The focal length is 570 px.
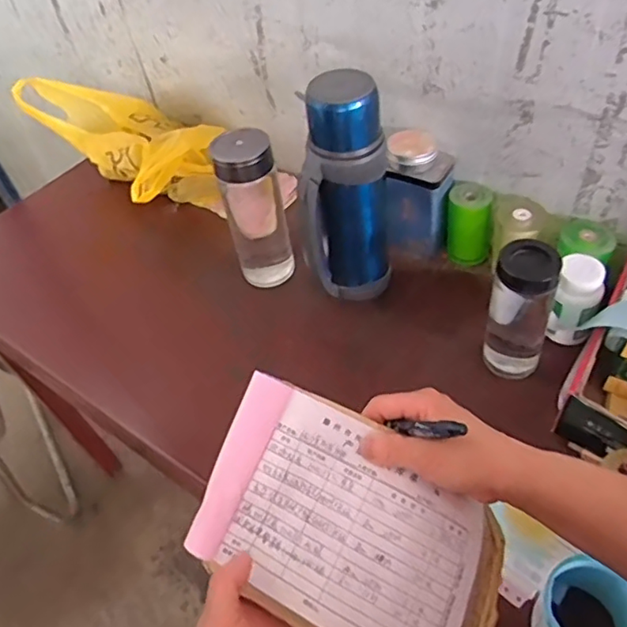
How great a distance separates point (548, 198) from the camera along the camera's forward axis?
713mm

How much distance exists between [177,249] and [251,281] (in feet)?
0.527

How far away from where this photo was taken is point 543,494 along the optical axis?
369mm

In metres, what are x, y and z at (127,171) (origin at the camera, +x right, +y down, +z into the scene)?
(-0.305, -0.235, 0.937)

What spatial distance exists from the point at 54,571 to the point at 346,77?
1272mm

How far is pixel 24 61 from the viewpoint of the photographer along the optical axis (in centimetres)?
128.0

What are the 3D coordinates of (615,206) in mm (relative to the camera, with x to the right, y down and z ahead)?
(364, -129, 669)

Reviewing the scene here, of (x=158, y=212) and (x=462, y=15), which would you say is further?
(x=158, y=212)

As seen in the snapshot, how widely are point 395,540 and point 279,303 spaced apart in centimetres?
45.7

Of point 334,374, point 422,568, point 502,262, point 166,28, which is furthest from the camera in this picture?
point 166,28

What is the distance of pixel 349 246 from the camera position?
72.9 cm

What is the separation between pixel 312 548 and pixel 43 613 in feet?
3.798

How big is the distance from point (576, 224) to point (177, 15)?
681 millimetres

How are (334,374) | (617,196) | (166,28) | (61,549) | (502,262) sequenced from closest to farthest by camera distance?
(502,262), (617,196), (334,374), (166,28), (61,549)

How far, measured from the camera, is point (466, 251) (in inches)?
31.22

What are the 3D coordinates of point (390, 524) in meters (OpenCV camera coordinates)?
(0.053, 0.143, 0.403)

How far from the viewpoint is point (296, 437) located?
425mm

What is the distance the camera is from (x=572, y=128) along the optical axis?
2.075ft

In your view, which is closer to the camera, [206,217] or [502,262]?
[502,262]

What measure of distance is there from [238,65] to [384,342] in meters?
0.493

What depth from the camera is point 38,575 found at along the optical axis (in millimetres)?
1343

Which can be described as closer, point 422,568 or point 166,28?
point 422,568

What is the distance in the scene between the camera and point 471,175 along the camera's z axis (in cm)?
76.1
